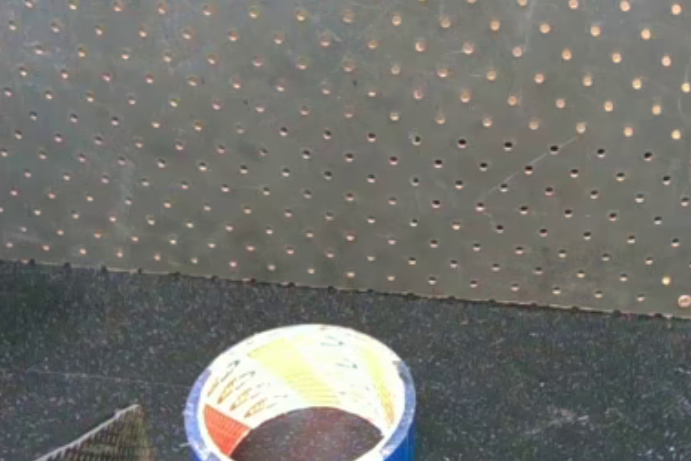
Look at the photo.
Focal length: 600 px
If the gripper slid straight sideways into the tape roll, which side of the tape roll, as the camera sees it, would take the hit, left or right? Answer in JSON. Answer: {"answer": "right"}
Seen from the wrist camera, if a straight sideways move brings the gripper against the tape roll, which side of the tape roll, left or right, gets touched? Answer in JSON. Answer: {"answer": "right"}
